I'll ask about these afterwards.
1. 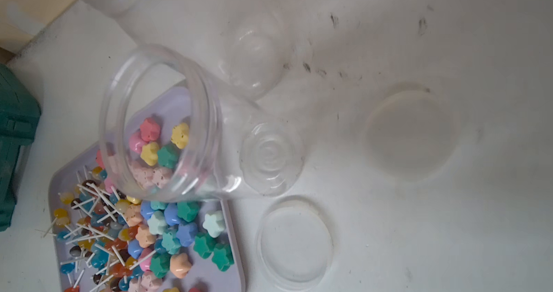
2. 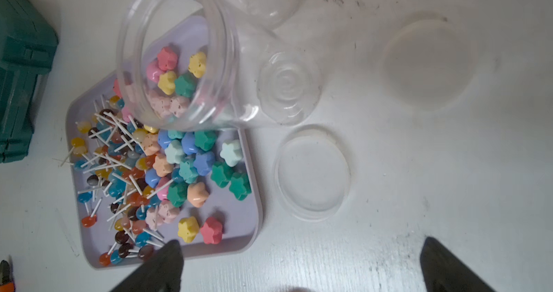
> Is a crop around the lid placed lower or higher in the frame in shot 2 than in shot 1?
Higher.
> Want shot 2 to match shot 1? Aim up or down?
Up.
